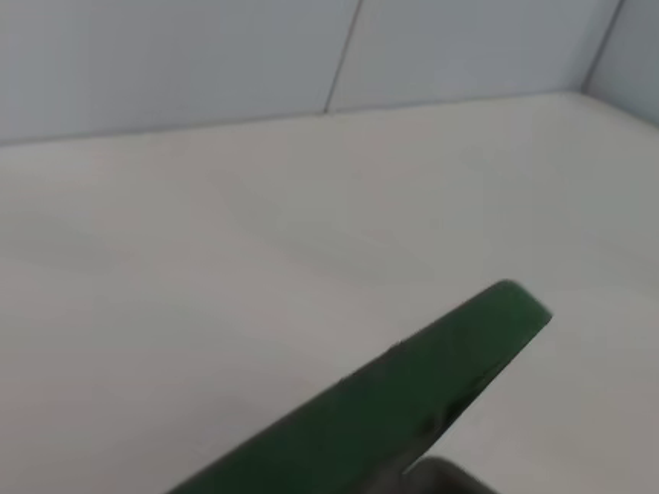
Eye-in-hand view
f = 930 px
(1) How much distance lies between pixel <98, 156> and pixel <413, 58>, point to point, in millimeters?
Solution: Straight line: 267 millimeters.
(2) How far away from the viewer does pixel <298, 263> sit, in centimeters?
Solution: Roughly 40 centimeters.
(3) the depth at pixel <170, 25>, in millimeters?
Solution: Maybe 438 millimeters.
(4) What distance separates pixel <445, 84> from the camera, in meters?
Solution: Somewhere near 0.67 meters.
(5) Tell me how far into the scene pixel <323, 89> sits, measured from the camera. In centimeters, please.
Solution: Pixel <323, 89> sits about 56 centimeters away.
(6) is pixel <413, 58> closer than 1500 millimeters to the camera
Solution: yep
